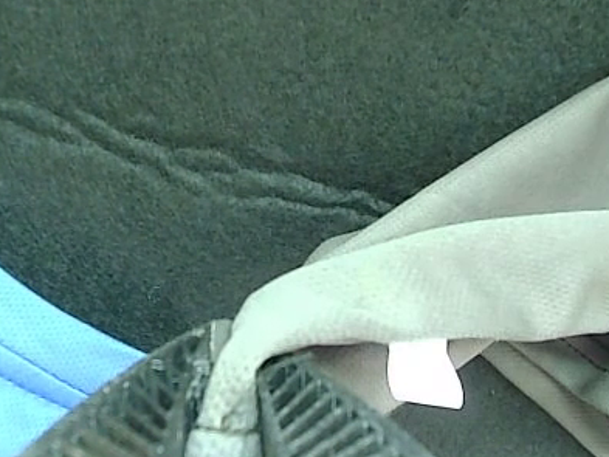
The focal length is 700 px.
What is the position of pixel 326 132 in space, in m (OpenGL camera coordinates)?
(0.007, 0.030, -0.222)

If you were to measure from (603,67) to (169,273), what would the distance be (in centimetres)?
14.7

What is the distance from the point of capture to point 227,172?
0.23 metres

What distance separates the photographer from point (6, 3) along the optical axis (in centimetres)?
22.9

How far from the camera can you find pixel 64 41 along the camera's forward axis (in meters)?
0.23

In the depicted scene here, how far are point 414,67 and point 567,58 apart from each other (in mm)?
45

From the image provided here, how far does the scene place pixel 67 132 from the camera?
229mm

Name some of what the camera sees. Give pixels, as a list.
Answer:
- small white tag [425, 375]
- grey shirt [588, 274]

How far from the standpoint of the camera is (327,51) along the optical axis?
22.1 cm

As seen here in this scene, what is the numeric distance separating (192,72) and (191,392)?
0.14 meters

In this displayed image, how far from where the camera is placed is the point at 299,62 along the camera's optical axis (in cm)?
22.2

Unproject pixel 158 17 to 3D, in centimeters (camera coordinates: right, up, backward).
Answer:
(-4.7, 6.8, -22.6)

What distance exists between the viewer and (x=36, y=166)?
230 millimetres

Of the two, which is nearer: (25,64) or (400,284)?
(400,284)

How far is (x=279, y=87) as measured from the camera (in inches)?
8.78

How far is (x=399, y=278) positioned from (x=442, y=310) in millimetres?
10

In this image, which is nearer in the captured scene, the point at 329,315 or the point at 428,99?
the point at 329,315
